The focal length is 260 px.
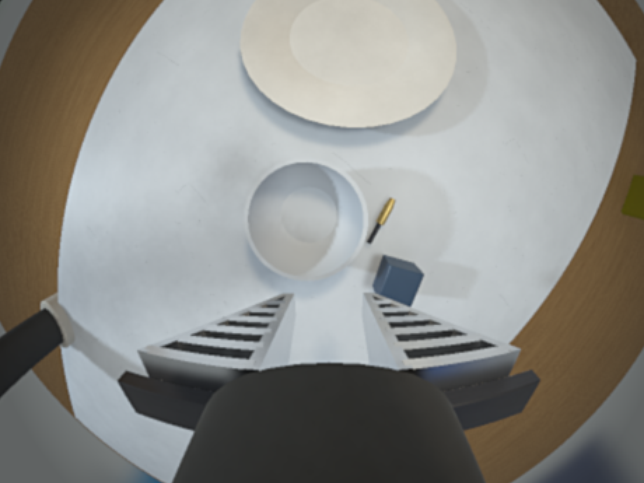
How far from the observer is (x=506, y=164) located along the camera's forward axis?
0.587ft

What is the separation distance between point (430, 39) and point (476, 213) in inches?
6.01

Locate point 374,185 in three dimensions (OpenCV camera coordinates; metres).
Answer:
(0.040, -0.043, 0.191)

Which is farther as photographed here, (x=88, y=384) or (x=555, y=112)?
(x=88, y=384)

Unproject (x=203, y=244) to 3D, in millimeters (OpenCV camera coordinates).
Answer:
(-104, 2, 209)

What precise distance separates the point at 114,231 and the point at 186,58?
0.190 metres

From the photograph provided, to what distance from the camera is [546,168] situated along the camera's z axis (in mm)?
175

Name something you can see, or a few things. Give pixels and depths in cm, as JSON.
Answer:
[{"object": "plug", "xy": [382, 217], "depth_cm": 19.0}, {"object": "block", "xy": [398, 280], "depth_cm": 17.9}, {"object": "plate", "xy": [349, 49], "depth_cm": 16.1}]

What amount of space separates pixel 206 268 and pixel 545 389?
2.396 meters

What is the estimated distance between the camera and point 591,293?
999mm

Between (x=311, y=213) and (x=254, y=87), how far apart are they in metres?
0.115

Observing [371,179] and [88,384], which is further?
[88,384]

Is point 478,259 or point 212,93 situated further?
point 478,259

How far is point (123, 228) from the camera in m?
0.209

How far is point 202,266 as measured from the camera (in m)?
0.214

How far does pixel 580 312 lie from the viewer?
1035 mm

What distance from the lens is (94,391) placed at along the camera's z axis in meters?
0.295

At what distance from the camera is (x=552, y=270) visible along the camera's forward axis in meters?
0.200
